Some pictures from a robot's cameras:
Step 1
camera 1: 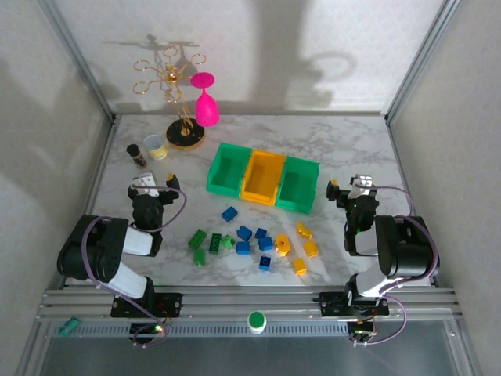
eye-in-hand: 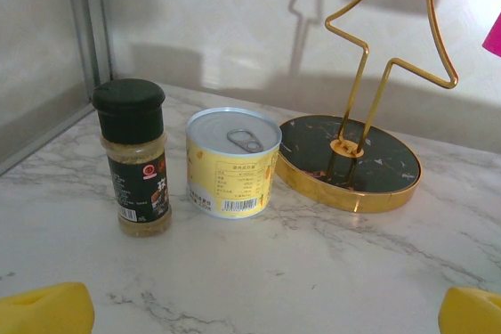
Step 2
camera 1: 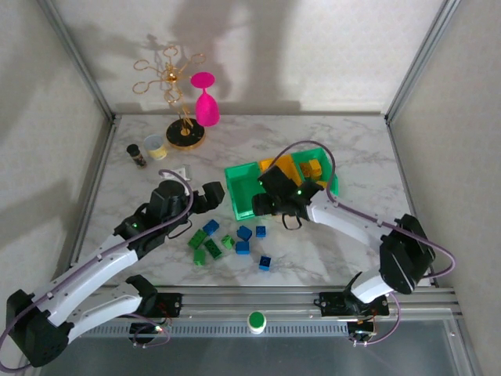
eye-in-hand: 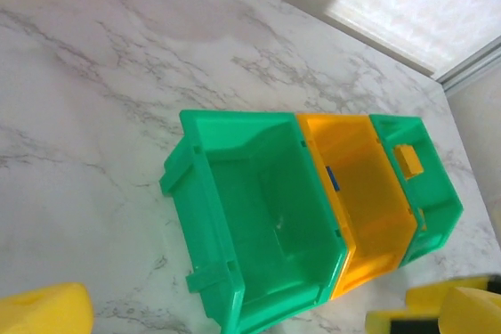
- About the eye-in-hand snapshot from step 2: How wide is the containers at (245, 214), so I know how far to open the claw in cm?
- My estimate is 13.0 centimetres.
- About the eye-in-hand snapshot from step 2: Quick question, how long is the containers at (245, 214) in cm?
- Roughly 18.5 centimetres.
